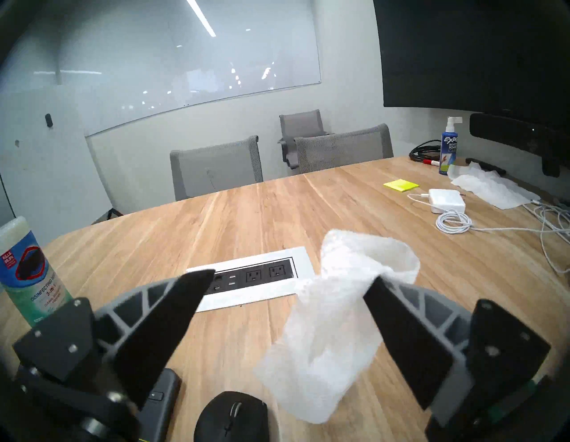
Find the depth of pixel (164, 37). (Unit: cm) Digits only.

188.2

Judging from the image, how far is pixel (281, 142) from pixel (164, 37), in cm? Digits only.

167.7

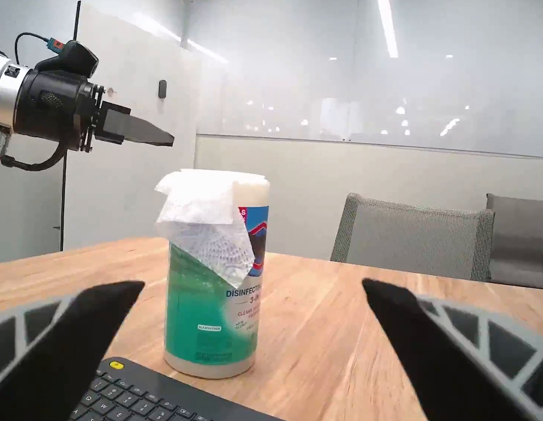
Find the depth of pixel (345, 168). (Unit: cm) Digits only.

268.3

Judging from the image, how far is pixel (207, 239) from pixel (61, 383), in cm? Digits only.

26.2

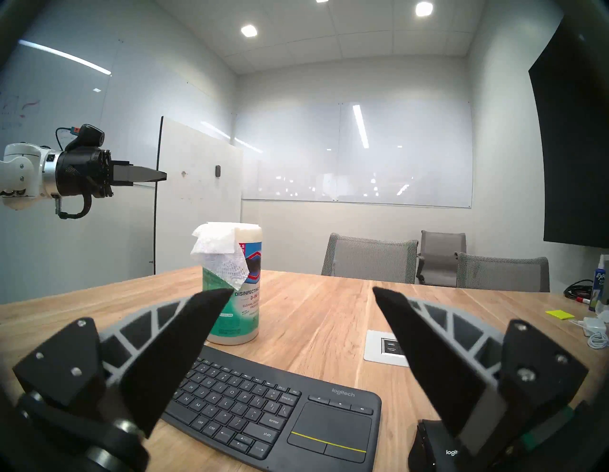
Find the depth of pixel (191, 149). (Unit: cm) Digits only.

214.5

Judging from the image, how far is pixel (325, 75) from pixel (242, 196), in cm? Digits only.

191.3

